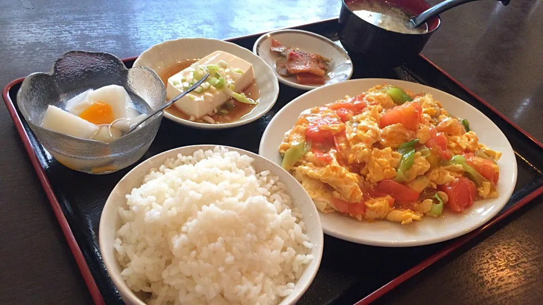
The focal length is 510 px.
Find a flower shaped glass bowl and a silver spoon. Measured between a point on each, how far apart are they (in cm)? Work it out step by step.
Flower shaped glass bowl: pixel (78, 82), depth ≈ 42.0 cm
Silver spoon: pixel (168, 103), depth ≈ 38.3 cm
Difference across the image ≈ 8.5 cm
Depth difference = 42.0 − 38.3 = 3.7 cm
Straight-line distance = √(difference across the image² + depth difference²) = √(8.5² + 3.7²) = 9.3 cm
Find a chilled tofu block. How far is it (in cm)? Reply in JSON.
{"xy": [214, 86], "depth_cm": 48.4}
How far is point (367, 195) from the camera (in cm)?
41.0
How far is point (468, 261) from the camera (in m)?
0.393
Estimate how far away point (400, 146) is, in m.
0.432
